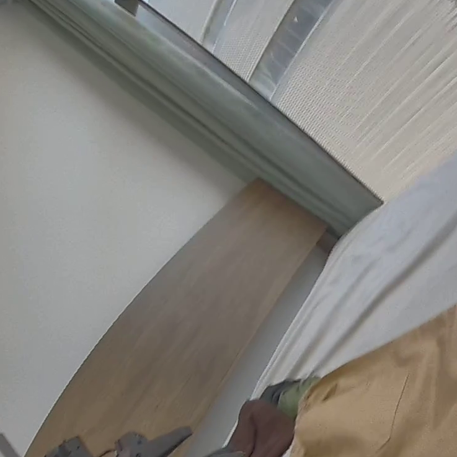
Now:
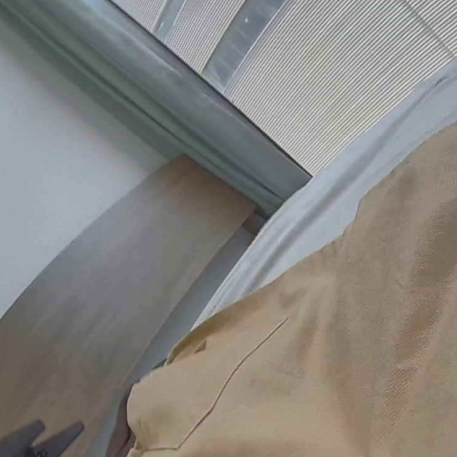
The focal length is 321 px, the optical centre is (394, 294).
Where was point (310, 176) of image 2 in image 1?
[378, 201]
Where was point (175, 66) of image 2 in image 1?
[248, 96]
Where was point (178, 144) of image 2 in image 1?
[254, 169]
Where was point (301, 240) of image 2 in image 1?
[396, 296]
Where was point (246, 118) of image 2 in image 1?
[317, 145]
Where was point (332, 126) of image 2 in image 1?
[399, 155]
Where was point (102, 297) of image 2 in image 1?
[198, 314]
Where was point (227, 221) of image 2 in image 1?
[303, 240]
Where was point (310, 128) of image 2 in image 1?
[379, 155]
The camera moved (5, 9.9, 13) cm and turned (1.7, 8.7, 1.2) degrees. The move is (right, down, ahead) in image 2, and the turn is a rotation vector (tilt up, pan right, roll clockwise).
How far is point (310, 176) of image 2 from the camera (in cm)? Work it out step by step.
Same point in image 1: (378, 201)
Lens distortion: too large to triangulate
Estimated depth ≈ 119.6 cm
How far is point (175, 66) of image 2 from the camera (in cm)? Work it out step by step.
Same point in image 1: (248, 96)
Lens distortion: too large to triangulate
Estimated depth ≈ 90.9 cm
